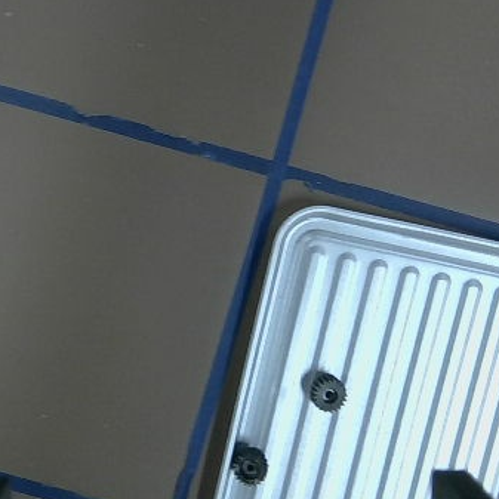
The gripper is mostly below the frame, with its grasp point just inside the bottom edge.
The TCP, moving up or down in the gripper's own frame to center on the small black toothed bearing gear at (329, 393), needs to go 6.5 centimetres down.
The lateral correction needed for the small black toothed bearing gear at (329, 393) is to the right.
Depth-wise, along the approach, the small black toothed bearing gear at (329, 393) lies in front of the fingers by 25.9 centimetres.
